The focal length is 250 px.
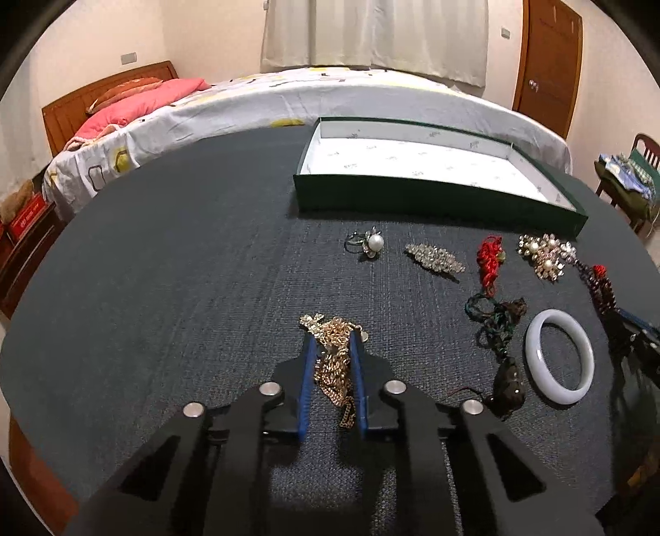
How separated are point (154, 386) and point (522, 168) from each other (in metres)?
0.50

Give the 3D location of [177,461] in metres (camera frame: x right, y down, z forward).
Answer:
(-0.040, 0.047, 0.042)

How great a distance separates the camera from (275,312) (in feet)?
0.47

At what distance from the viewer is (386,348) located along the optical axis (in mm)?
128

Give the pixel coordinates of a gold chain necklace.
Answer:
(335, 359)

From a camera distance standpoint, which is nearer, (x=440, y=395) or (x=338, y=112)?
(x=440, y=395)

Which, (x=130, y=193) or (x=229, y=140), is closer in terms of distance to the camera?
(x=130, y=193)

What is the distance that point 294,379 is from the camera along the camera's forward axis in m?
0.09

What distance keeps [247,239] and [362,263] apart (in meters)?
0.09

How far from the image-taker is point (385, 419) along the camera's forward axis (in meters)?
0.07

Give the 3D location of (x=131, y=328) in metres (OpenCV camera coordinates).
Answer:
(-0.141, 0.036, 0.132)

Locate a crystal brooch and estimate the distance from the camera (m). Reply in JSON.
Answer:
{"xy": [433, 259], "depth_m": 0.162}

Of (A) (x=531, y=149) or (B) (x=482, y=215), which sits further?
(A) (x=531, y=149)

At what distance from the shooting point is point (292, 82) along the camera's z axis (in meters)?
0.61

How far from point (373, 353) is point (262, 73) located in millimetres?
2064

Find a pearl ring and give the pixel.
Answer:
(367, 244)

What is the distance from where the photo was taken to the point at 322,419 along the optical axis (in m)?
0.10

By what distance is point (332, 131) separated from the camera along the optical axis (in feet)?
1.09

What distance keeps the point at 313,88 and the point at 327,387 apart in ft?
1.94

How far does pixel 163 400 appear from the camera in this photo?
0.337 ft
